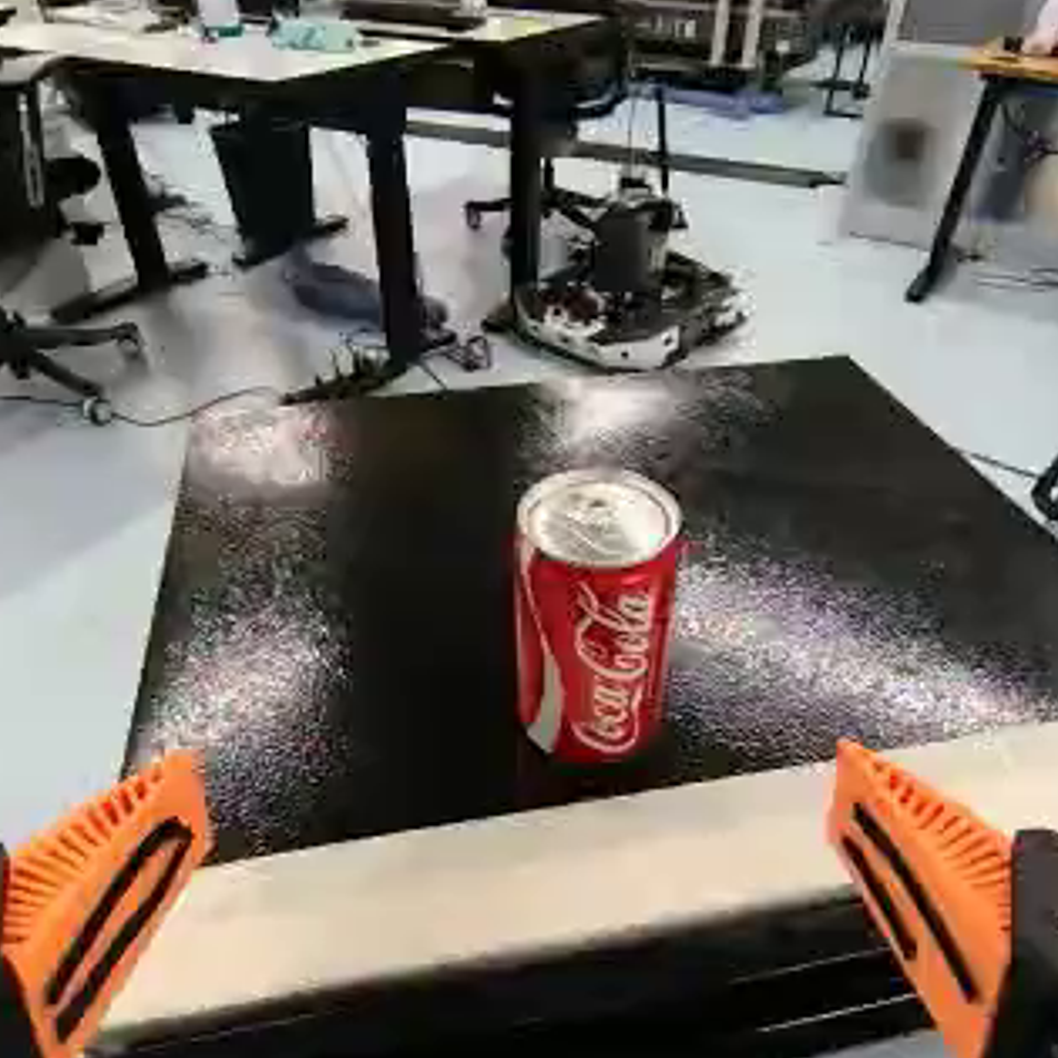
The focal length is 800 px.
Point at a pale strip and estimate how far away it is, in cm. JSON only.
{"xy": [720, 848], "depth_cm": 28.6}
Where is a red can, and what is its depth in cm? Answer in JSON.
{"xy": [602, 629], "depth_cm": 26.6}
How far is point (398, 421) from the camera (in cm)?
51.5
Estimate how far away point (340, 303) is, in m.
2.697
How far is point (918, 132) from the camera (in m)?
2.965
